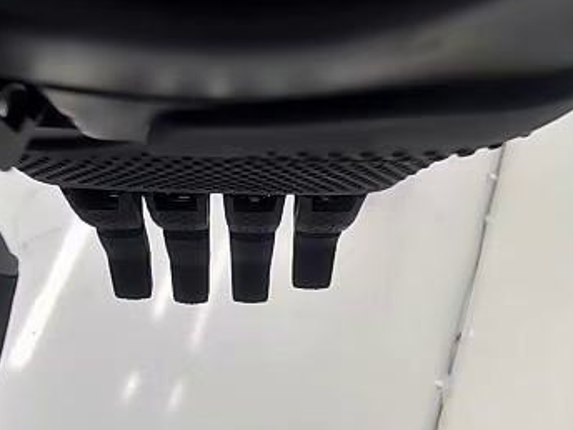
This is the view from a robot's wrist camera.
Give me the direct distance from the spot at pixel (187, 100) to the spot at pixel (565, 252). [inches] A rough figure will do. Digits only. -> 21
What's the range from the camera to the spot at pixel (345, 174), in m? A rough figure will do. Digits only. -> 0.09
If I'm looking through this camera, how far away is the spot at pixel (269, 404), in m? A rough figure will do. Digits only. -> 0.54
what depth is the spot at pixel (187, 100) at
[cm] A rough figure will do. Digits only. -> 6
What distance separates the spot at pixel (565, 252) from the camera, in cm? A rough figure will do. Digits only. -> 52
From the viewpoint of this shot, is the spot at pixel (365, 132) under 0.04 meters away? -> no
